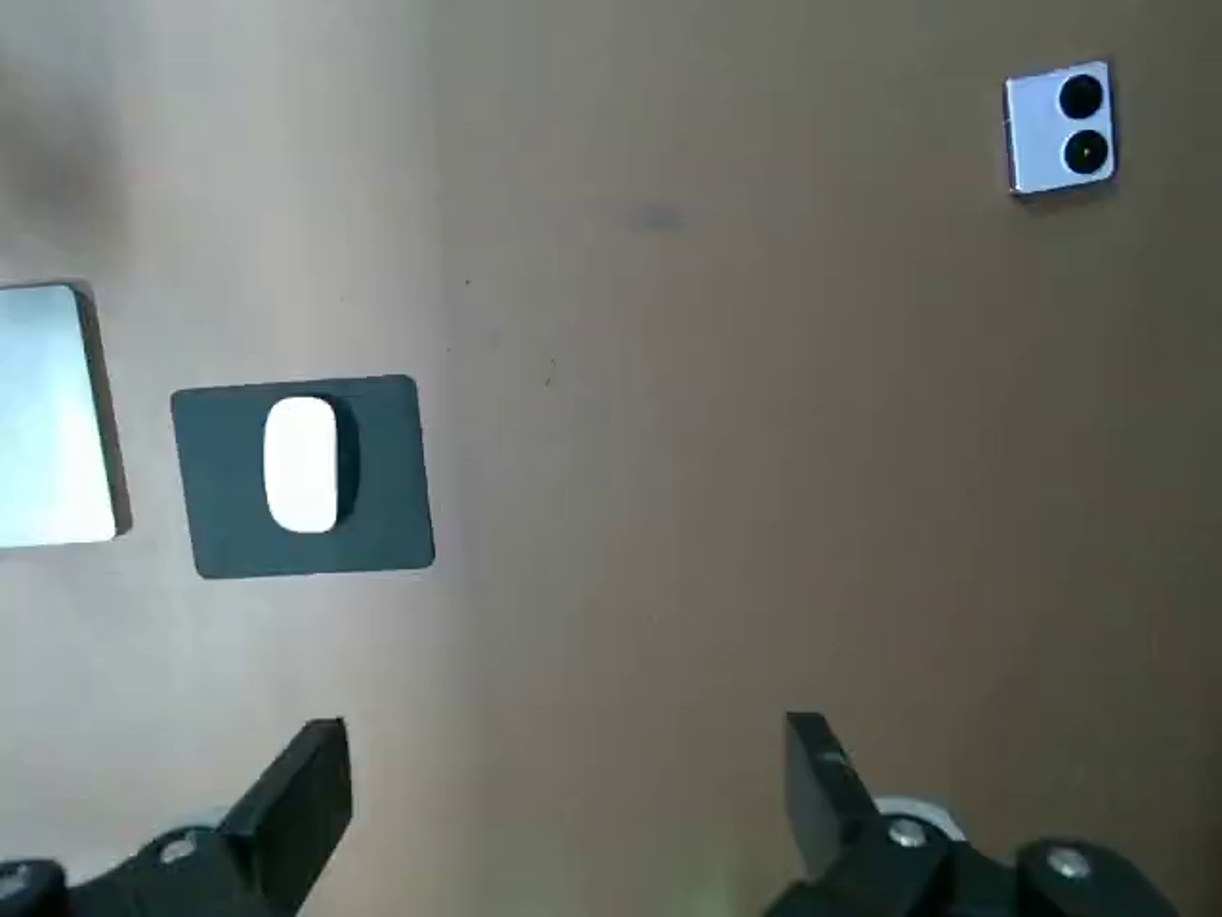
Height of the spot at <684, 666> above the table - 0 cm
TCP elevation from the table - 46 cm
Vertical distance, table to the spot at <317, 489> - 2 cm
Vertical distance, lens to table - 60 cm
